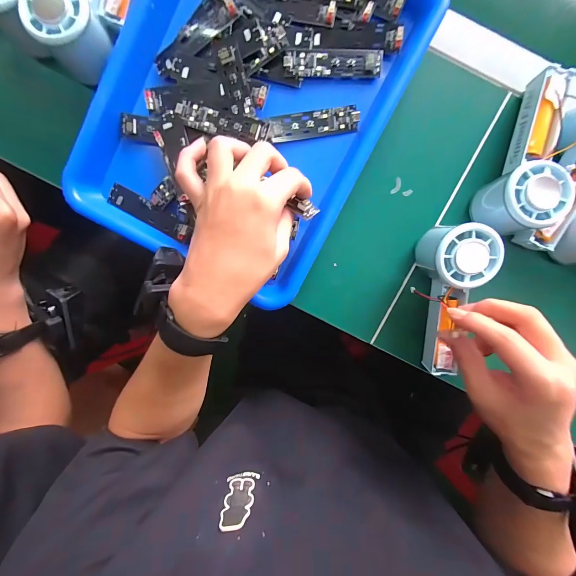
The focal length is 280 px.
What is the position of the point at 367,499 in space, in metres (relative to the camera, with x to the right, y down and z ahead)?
(0.065, 0.173, 0.233)

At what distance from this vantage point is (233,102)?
263 mm

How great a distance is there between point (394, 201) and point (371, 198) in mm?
25

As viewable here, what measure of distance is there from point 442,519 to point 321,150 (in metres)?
0.35

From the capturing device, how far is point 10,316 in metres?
0.28

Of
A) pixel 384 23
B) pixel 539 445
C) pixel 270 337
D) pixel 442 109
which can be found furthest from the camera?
pixel 270 337

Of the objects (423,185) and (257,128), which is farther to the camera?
(423,185)

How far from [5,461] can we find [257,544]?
0.24m

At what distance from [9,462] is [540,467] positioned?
0.45 meters

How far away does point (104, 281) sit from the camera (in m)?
0.43

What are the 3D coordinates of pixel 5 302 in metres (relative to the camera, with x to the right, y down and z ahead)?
(-0.269, 0.014, 0.270)

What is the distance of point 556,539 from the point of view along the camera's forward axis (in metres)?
0.26

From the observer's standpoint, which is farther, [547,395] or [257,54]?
[257,54]

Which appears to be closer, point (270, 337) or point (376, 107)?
point (376, 107)

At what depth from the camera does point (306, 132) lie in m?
0.28

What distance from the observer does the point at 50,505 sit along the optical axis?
223mm

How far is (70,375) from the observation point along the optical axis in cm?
48.1

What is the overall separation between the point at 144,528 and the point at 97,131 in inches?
12.97

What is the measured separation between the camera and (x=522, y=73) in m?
0.29

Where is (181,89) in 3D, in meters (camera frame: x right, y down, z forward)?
(-0.102, -0.191, 0.274)

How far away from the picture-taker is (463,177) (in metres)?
0.30

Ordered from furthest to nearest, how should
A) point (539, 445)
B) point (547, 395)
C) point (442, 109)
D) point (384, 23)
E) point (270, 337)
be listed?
point (270, 337) → point (442, 109) → point (384, 23) → point (539, 445) → point (547, 395)

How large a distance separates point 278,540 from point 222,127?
1.075ft
